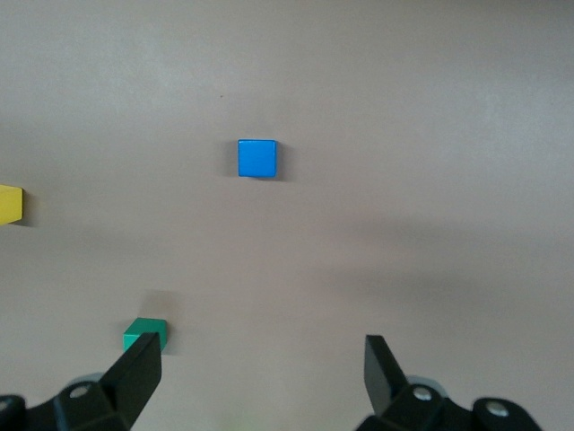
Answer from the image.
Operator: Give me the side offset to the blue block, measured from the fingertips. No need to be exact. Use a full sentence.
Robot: Measured left/right from the fingertips, the blue block sits 3 centimetres left.
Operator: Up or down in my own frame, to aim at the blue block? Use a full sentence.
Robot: For pointing at the blue block, the required shift in the wrist image is up.
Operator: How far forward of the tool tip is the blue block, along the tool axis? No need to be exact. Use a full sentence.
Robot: Depth-wise, along the approach, the blue block lies in front of the fingers by 32 centimetres.
